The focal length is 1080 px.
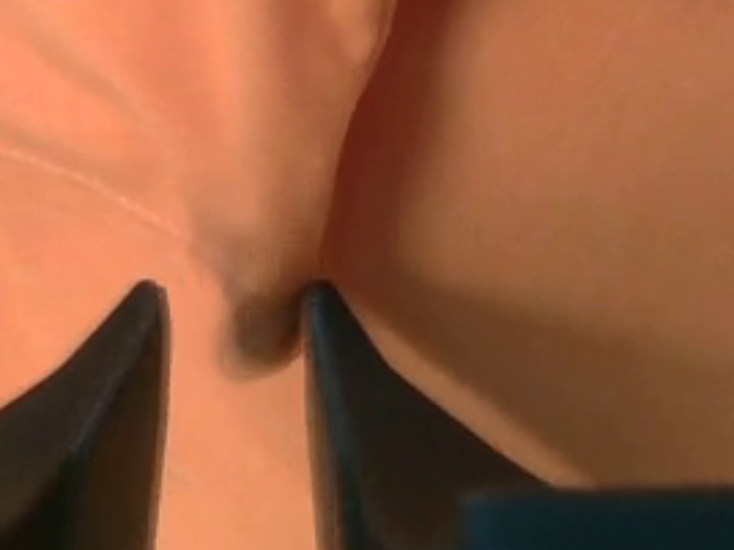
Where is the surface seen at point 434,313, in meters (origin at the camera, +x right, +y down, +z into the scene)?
(0.009, 0.005, 0.152)

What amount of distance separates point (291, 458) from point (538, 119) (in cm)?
8.0

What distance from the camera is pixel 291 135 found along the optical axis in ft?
0.433

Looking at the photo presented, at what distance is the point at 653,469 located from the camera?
140 mm

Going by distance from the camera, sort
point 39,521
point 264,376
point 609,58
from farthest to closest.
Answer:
point 264,376 → point 609,58 → point 39,521

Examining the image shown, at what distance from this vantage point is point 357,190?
15.2 centimetres

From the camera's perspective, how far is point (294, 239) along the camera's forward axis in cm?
14.2

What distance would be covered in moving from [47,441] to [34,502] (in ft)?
0.047

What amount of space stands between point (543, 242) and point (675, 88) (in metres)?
0.027

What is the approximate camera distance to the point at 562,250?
5.35 inches

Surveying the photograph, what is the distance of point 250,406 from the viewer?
18.5 cm

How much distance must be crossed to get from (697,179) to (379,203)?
1.77 inches

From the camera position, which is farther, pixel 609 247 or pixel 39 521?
pixel 609 247

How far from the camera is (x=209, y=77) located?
134mm

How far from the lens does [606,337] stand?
0.137m

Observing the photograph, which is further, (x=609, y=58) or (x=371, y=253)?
(x=371, y=253)

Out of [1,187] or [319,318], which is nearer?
[319,318]

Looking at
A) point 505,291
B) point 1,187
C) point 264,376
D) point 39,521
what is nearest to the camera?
point 39,521

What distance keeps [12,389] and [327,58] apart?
0.418 ft

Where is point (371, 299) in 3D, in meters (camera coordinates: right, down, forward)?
(0.000, 0.003, 0.158)

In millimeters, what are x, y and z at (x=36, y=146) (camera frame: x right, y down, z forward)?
(-52, -20, 165)

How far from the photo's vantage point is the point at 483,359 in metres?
0.150

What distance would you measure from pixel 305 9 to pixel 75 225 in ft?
0.284
